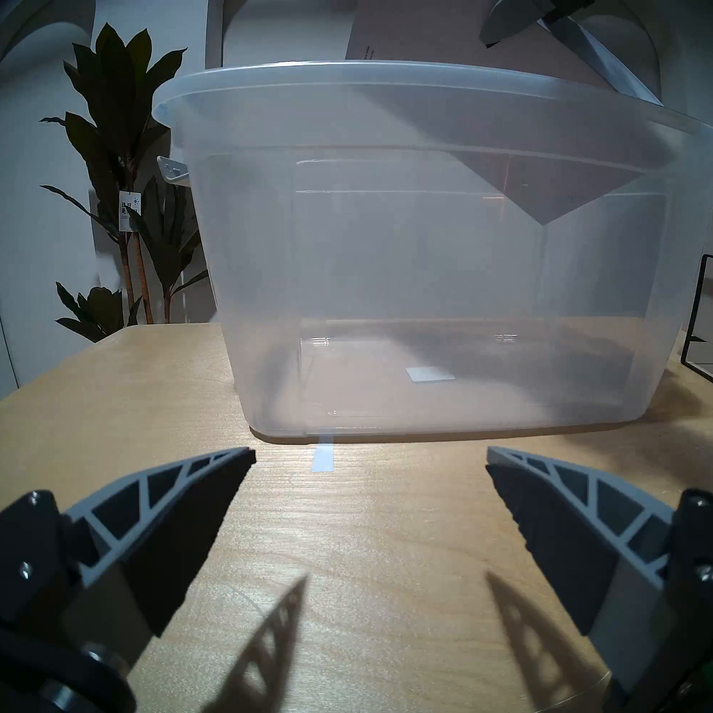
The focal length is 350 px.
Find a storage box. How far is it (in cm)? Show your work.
Pixel: (441, 248)
Endpoints: (444, 64), (451, 431)
Apparent size = √((451 - 444)² + (431 - 64)²) = 367 px
Physical size ≈ 22.5 cm
Distance = focal length × physical size / apparent size = 350 × 22.5 / 367 = 21.5 cm
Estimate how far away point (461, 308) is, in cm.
21.6
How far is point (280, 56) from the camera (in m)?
1.214
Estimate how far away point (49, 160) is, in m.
1.182
